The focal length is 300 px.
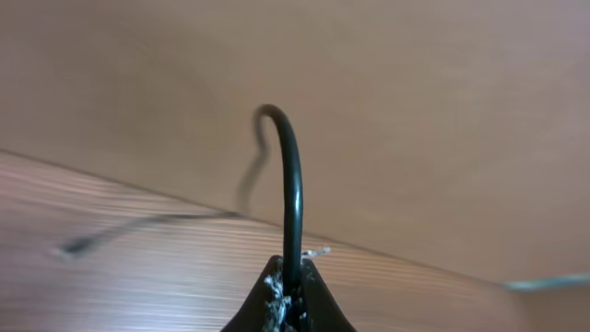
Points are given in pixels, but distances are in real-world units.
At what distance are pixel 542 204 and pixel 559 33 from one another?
1.040ft

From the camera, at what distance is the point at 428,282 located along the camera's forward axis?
2.106 feet

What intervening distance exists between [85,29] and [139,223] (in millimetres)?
229

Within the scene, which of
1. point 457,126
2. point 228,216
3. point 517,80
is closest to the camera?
point 517,80

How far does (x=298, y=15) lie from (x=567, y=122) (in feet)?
0.953

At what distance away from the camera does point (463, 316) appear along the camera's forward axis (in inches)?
25.86

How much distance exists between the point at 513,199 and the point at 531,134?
15.4 centimetres

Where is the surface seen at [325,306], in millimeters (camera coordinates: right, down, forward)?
(6, 29, 63)

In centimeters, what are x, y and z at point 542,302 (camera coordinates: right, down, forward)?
(71.6, 39.5, 86.1)

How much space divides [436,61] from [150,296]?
1.240 feet

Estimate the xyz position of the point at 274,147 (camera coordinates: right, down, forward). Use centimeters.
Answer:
(-2.4, -2.2, 33.4)

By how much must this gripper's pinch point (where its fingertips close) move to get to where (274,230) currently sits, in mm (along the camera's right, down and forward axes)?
(-34, 67, 383)

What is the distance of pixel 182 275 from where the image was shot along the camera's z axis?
369 millimetres

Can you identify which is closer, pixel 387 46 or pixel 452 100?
pixel 387 46

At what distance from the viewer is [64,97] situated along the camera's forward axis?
0.276 m

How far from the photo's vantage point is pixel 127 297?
0.326 m

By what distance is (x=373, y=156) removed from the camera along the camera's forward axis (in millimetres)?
348

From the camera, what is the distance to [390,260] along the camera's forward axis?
60.6 centimetres

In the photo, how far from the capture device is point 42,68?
0.251 meters

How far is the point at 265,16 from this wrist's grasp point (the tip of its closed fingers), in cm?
18.6

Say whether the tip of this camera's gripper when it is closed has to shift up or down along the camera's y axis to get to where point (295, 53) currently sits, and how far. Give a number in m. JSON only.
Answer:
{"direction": "up", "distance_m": 0.124}

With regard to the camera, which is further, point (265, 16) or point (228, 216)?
point (228, 216)

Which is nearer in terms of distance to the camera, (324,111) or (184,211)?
(324,111)

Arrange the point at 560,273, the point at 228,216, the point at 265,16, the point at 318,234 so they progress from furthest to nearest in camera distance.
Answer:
the point at 560,273, the point at 318,234, the point at 228,216, the point at 265,16

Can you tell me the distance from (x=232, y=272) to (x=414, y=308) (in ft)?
1.263

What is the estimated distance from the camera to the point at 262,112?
29.0 cm

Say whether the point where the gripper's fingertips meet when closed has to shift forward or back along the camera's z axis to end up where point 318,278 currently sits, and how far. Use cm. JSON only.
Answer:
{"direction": "back", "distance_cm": 1.9}
